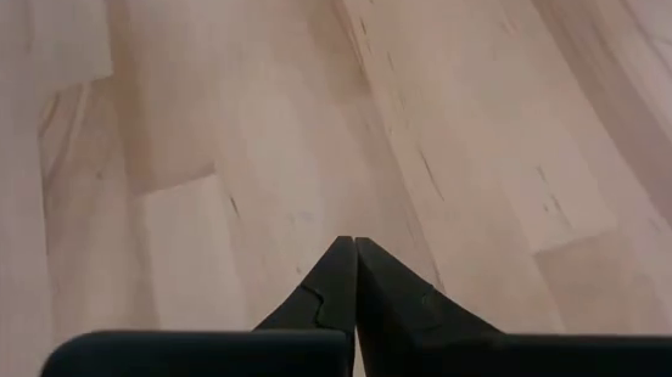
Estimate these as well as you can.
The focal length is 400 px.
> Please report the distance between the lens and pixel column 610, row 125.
approximately 21.2 centimeters
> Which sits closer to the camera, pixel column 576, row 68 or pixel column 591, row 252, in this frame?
pixel column 591, row 252
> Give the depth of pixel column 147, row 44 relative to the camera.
approximately 23.0 centimeters
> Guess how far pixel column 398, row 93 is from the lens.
approximately 21.8 centimeters
